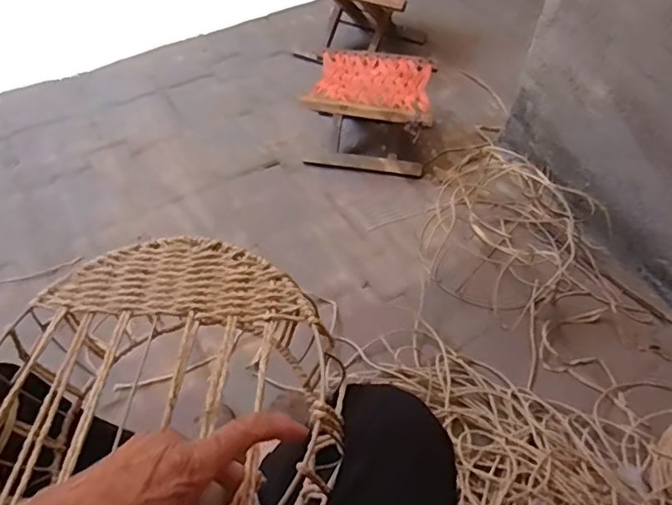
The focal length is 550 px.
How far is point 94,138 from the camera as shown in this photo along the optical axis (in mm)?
1346

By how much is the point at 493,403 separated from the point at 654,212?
0.479 metres

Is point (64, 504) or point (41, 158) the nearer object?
point (64, 504)

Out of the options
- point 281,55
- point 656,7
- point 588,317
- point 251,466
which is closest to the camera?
point 251,466

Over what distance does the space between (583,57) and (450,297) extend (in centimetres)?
51.8

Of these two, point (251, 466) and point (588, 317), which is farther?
point (588, 317)

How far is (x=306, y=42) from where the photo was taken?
5.657ft

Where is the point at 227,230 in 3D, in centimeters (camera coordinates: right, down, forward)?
(-24.8, -5.1, 124.9)

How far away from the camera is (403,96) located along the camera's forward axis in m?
1.241

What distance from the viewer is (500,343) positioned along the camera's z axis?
1057 millimetres

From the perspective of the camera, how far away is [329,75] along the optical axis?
127.7 centimetres

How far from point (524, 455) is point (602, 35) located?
746 mm

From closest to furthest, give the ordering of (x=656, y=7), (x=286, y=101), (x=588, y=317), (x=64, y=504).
(x=64, y=504), (x=656, y=7), (x=588, y=317), (x=286, y=101)

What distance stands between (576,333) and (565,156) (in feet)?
1.271

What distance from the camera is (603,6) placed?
1001 mm

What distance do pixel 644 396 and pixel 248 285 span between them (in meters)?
0.873

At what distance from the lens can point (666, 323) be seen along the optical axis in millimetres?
1126

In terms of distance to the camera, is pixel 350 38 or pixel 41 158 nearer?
pixel 41 158

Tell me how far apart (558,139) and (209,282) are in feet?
3.230

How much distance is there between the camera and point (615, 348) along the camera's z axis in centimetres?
107.6

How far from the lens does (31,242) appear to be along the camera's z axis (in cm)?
117.5

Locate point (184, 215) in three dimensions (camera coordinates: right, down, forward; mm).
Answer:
(-355, -87, 1279)

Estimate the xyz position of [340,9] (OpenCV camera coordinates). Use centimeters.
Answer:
(1.1, -69.5, 159.0)
